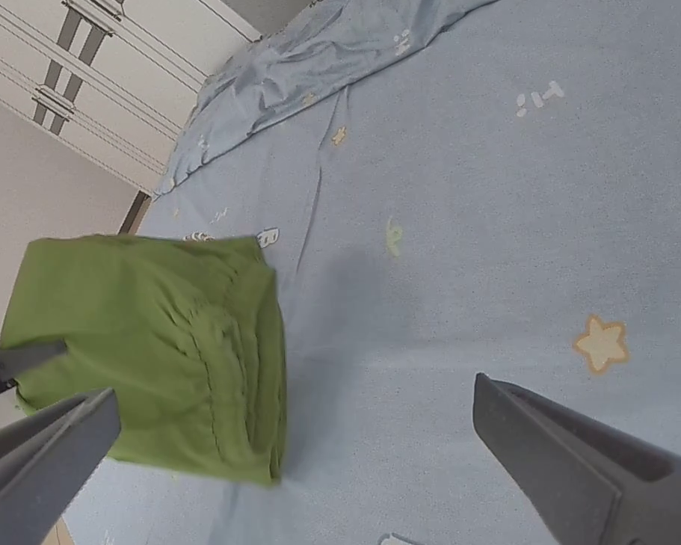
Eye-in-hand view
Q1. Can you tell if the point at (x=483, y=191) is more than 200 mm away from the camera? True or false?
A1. true

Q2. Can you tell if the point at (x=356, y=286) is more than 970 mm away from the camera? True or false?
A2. false

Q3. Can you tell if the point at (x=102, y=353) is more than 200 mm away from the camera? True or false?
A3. true

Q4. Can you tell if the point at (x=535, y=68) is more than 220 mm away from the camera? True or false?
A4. true

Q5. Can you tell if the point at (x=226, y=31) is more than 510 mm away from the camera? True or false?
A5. true

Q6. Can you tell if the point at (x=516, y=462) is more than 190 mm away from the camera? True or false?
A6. false

